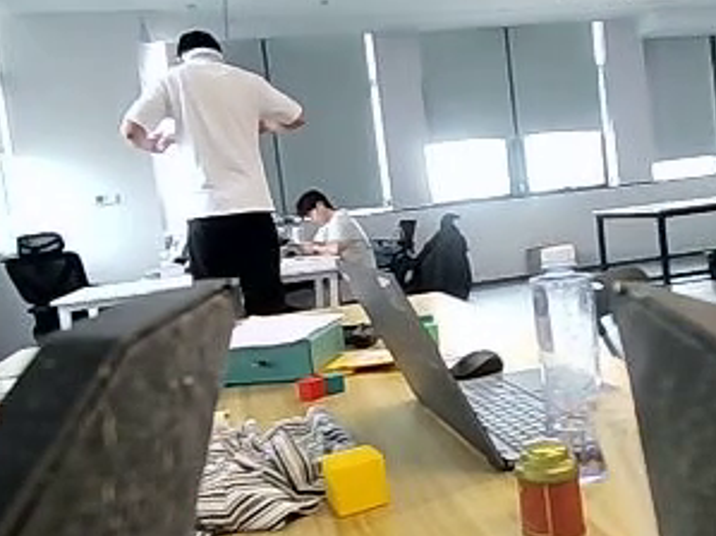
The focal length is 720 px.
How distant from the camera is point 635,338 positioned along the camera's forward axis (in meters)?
0.09

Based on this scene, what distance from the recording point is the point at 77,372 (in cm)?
6.9

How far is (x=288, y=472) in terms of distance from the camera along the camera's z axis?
2.334 feet

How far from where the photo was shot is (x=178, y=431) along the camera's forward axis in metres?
0.08

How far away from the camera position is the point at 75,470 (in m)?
0.06

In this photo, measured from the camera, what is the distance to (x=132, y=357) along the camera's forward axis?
73 millimetres

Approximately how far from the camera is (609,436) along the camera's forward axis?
2.521ft

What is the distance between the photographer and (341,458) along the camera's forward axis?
2.235 feet
